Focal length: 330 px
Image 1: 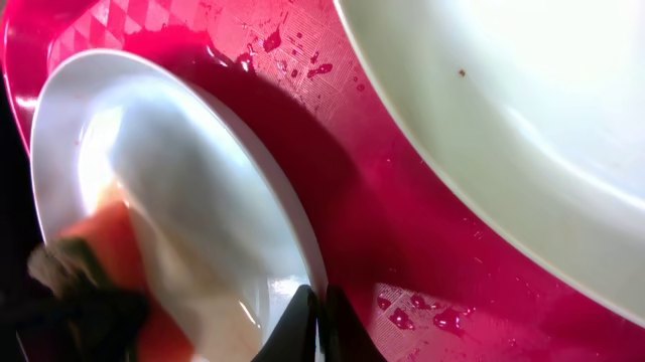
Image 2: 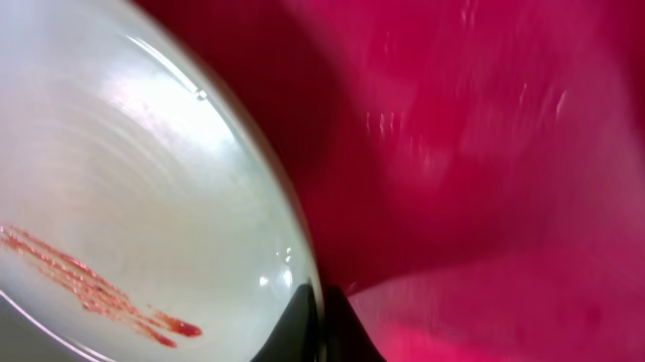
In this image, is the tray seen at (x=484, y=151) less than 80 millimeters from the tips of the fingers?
yes
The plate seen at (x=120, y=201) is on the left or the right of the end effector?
left
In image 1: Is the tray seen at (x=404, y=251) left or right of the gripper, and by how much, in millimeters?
25 right
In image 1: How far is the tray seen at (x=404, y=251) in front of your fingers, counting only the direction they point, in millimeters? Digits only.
7
